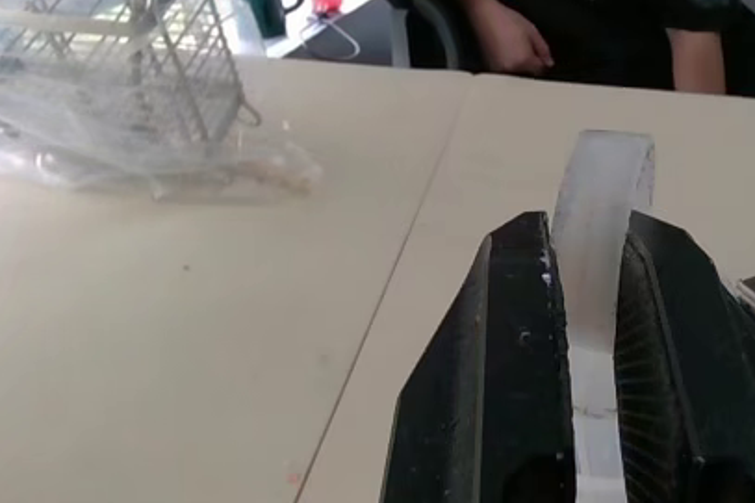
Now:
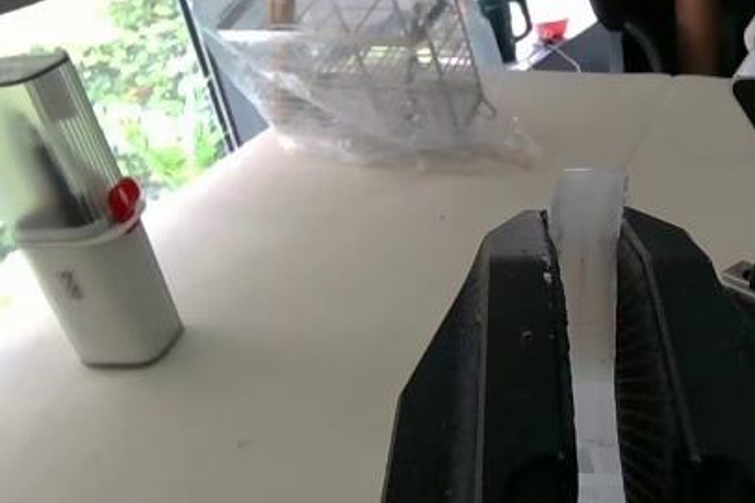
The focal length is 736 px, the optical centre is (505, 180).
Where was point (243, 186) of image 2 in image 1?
out of view
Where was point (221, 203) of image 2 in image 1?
out of view
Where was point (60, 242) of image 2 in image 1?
out of view
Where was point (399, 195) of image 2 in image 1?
[125, 236]
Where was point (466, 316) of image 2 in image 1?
on the gripper
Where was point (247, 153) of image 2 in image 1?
out of view
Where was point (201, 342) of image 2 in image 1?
out of view
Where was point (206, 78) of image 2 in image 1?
out of view
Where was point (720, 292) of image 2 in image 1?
on the gripper
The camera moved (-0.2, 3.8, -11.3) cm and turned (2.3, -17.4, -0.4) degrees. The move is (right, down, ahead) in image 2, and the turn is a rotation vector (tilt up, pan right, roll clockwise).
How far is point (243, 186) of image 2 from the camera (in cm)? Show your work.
Same point in image 1: out of view, so can't triangulate
Estimated depth ≈ 63.1 cm
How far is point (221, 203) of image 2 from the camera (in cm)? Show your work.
Same point in image 1: out of view, so can't triangulate
Estimated depth ≈ 60.9 cm
